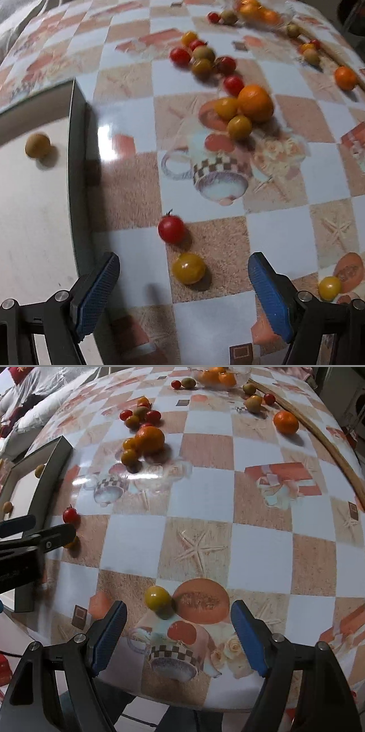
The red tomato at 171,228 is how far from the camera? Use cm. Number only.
13.9
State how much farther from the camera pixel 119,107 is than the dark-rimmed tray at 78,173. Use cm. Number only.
4.0
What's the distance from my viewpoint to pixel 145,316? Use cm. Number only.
13.1
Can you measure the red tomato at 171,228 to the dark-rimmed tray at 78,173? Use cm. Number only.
8.7
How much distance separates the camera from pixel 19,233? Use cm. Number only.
14.2
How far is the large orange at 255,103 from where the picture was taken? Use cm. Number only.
16.0
